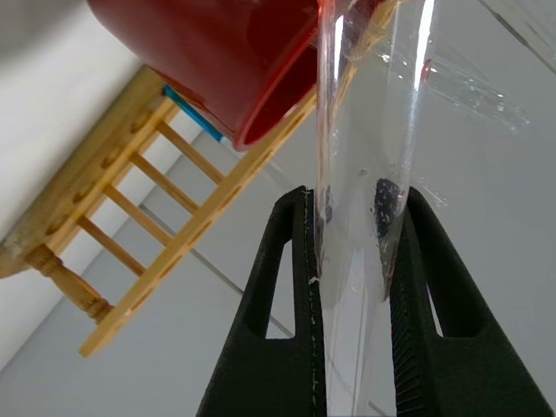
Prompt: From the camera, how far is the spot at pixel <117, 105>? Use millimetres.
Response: about 272 millimetres

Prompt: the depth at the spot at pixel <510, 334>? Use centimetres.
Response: about 49.1 centimetres

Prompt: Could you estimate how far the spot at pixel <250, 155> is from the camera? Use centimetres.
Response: about 26.6 centimetres

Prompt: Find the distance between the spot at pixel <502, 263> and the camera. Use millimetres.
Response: about 482 millimetres

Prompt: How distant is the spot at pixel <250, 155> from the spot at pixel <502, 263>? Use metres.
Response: about 0.353 metres

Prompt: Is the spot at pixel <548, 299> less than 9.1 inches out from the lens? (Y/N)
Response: N

